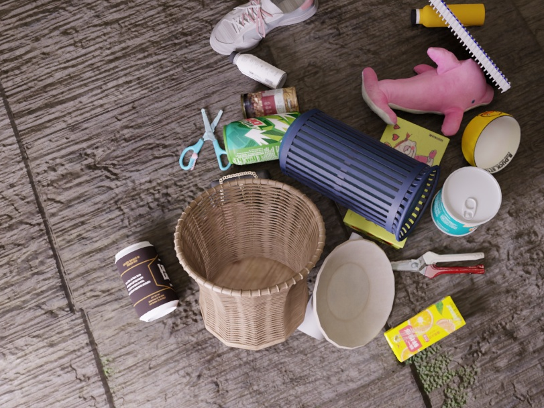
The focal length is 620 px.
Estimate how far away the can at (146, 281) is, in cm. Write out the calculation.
Edge pixels: (130, 245), (162, 317)
Real span ≈ 14.0 cm
Span in the image = √((162 - 130)² + (317 - 245)²) = 79 px
Distance = focal length × real span / span in the image = 620 × 14.0 / 79 = 109.9 cm
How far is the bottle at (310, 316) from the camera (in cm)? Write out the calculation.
Edge pixels: (351, 233), (310, 336)
Real span ≈ 20.0 cm
Span in the image = √((351 - 310)² + (336 - 233)²) = 111 px
Distance = focal length × real span / span in the image = 620 × 20.0 / 111 = 111.7 cm
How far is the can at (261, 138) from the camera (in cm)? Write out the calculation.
Edge pixels: (223, 127), (298, 116)
Real span ≈ 14.2 cm
Span in the image = √((298 - 223)² + (127 - 116)²) = 76 px
Distance = focal length × real span / span in the image = 620 × 14.2 / 76 = 115.8 cm
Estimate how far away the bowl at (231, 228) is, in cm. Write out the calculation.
Edge pixels: (207, 229), (264, 229)
Real span ≈ 10.4 cm
Span in the image = 264 - 207 = 57 px
Distance = focal length × real span / span in the image = 620 × 10.4 / 57 = 113.1 cm
